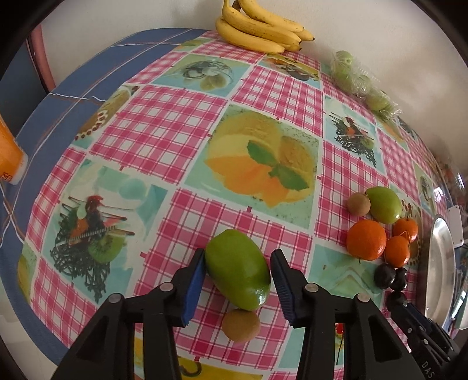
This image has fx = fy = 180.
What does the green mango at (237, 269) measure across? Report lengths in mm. 34 millimetres
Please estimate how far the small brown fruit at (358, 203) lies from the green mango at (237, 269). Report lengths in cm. 13.1 centimetres
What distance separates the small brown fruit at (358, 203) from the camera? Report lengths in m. 0.144 metres
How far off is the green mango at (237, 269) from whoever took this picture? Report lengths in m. 0.095 metres
